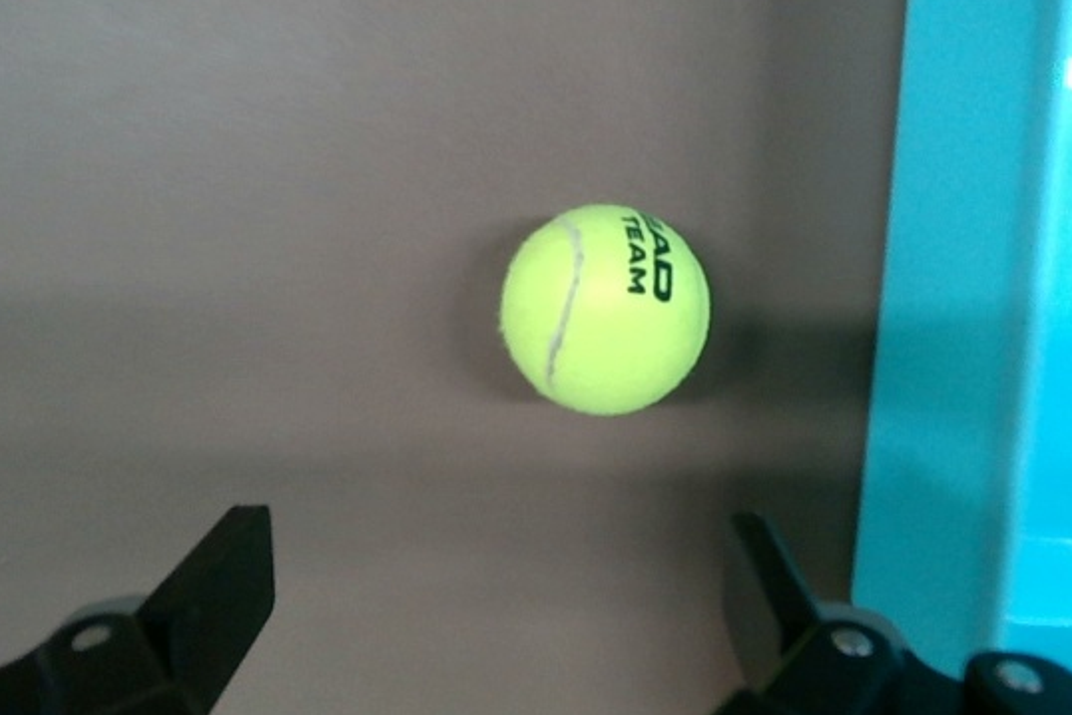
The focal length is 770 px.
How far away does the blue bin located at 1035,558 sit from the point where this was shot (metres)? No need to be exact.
0.30 metres
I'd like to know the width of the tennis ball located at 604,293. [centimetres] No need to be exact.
7 centimetres
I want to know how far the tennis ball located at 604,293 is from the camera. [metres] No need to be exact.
0.23 metres
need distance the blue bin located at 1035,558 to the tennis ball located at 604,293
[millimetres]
215 millimetres
